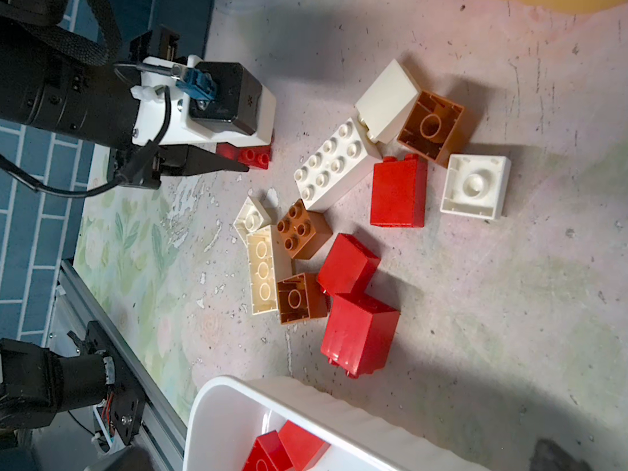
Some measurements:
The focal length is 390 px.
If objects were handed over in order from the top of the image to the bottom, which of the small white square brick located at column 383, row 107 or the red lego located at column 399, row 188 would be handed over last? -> the red lego
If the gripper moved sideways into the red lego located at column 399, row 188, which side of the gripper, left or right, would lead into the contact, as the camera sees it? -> right
